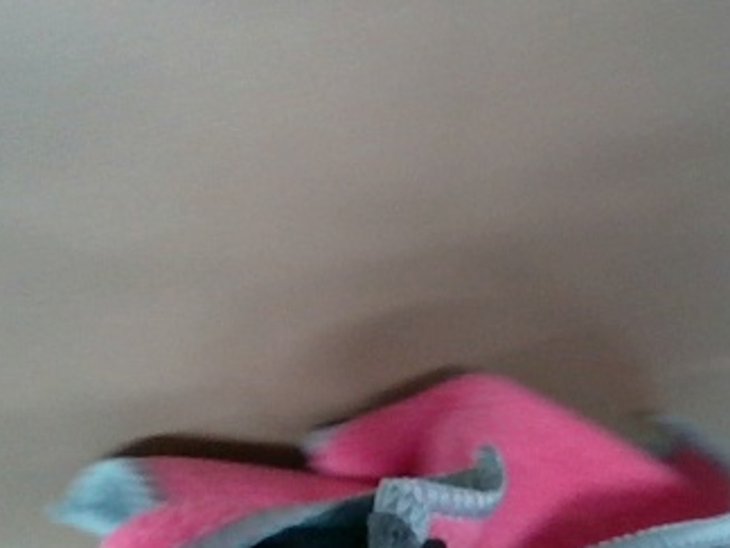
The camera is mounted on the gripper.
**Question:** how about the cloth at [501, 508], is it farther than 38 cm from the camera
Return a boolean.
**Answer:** False

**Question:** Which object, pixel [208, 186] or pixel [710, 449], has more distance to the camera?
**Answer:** Pixel [710, 449].

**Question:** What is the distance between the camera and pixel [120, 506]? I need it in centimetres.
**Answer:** ~21.5 cm.

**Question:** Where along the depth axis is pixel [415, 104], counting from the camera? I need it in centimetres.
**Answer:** ~19.1 cm.

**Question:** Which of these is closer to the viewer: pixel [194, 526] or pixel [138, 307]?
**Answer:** Pixel [194, 526].

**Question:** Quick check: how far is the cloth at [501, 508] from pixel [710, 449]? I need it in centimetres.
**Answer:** ~8.8 cm.

